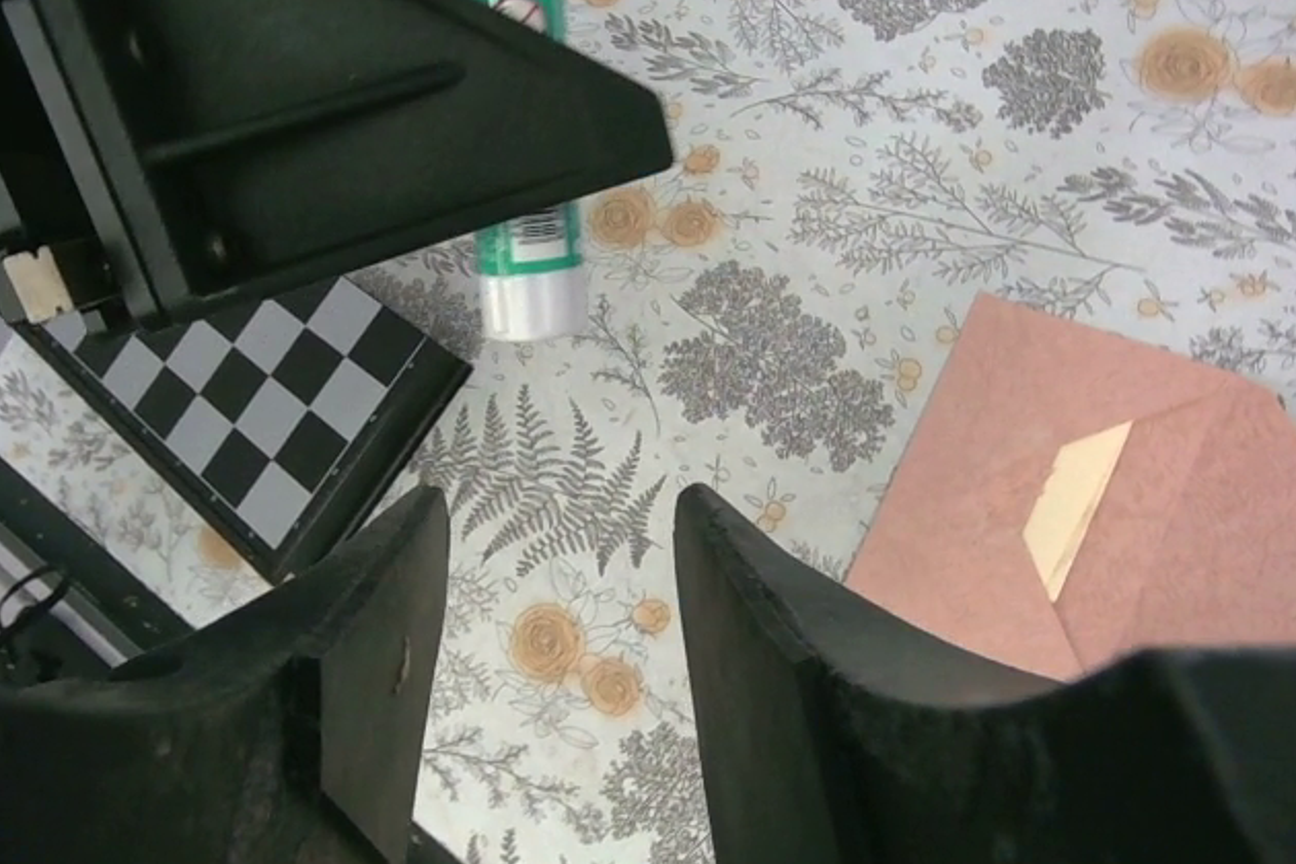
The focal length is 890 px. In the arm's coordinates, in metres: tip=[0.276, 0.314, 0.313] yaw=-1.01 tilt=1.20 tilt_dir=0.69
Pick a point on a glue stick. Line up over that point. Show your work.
Glue stick: pixel (527, 260)
Where the gripper would land: (773, 613)
Error right in the picture ≈ -0.001 m
Error up in the picture ≈ 0.040 m
Picture right, in the arm's axes = (cos(yaw), sin(yaw)) = (cos(-1.01), sin(-1.01)) = (0.532, -0.847)
Picture up, in the arm's axes = (-sin(yaw), cos(yaw)) = (0.847, 0.532)
Move = error right × picture right + error up × picture up = -0.001 × (0.532, -0.847) + 0.040 × (0.847, 0.532) = (0.033, 0.022) m
New position = tip + move = (0.276, 0.314) + (0.033, 0.022) = (0.309, 0.336) m
Length of the move = √(0.033² + 0.022²) = 0.040 m
Lined up before the move (within 0.02 m)? 0.040 ≥ 0.02, so no
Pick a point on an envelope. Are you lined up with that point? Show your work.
Envelope: pixel (1116, 517)
Where the gripper would land: (773, 613)
Error right in the picture ≈ 0.153 m
Error up in the picture ≈ 0.037 m
Picture right, in the arm's axes = (cos(yaw), sin(yaw)) = (cos(-1.01), sin(-1.01)) = (0.532, -0.847)
Picture up, in the arm's axes = (-sin(yaw), cos(yaw)) = (0.847, 0.532)
Move = error right × picture right + error up × picture up = 0.153 × (0.532, -0.847) + 0.037 × (0.847, 0.532) = (0.113, -0.110) m
New position = tip + move = (0.276, 0.314) + (0.113, -0.110) = (0.389, 0.204) m
Length of the move = √(0.113² + (-0.110)²) = 0.158 m
Lined up (within 0.02 m)? 0.158 ≥ 0.02, so no
